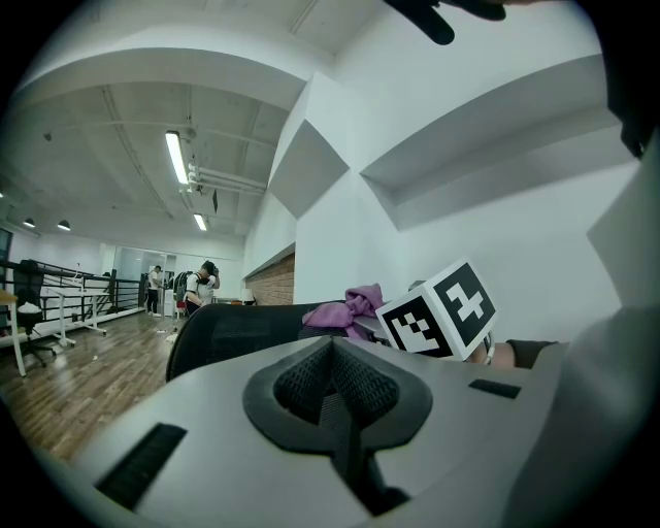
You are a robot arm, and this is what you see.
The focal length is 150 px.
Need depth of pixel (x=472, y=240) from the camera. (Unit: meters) I'd say 0.301 meters.
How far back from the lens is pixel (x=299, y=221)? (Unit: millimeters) The camera is 730 millimeters from pixel (x=299, y=221).
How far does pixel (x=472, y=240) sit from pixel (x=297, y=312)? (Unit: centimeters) approx 45.1 centimeters
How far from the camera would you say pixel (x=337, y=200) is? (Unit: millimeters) I'd say 468 millimeters.
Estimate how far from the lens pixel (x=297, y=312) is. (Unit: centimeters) Roughly 31.3 centimeters.
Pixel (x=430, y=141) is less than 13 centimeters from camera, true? No
